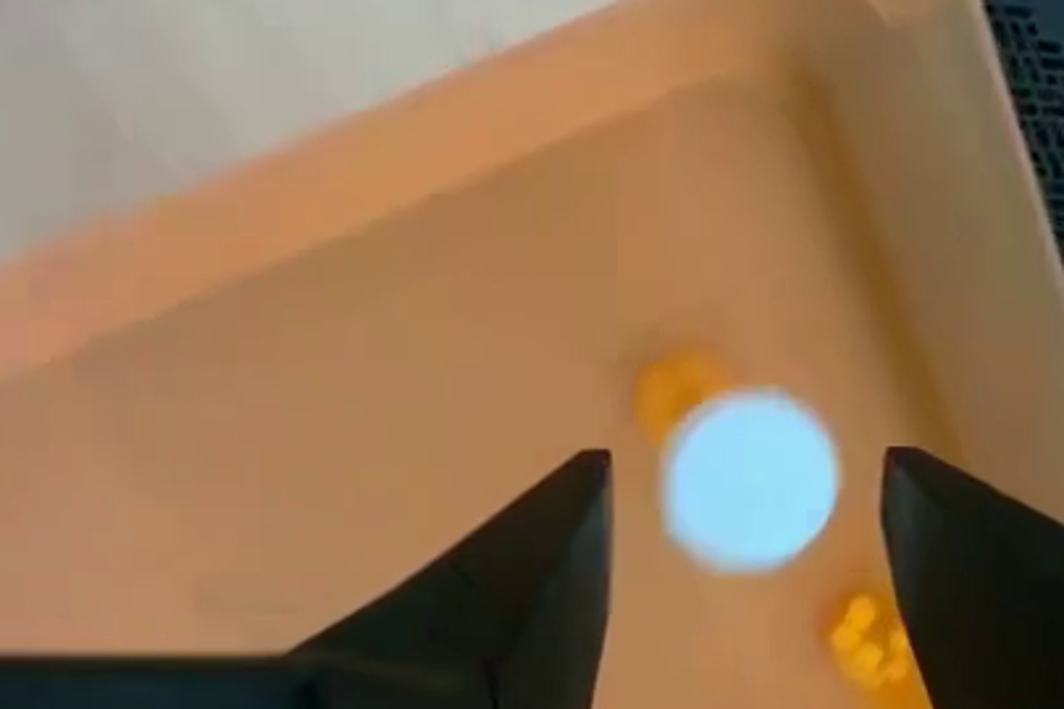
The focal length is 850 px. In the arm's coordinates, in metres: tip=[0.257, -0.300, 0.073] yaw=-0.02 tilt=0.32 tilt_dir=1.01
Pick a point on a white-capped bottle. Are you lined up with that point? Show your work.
White-capped bottle: at (750, 484)
Spot straight below the gripper: (713, 449)
Error right in the picture ~ 0.006 m
Error up in the picture ~ -0.006 m
Picture right, in the arm's axes = (cos(yaw), sin(yaw)) = (cos(-0.02), sin(-0.02)) = (1.000, -0.020)
Picture up, in the arm's axes = (-sin(yaw), cos(yaw)) = (0.020, 1.000)
Move = error right * picture right + error up * picture up = 0.006 * (1.000, -0.020) + (-0.006) * (0.020, 1.000) = (0.006, -0.006) m
Goal = tip + move = (0.257, -0.300) + (0.006, -0.006) = (0.263, -0.306) m
Length of the move = sqrt(0.006**2 + (-0.006)**2) = 0.008 m
Lined up (within 0.02 m)? 0.008 < 0.02, so yes
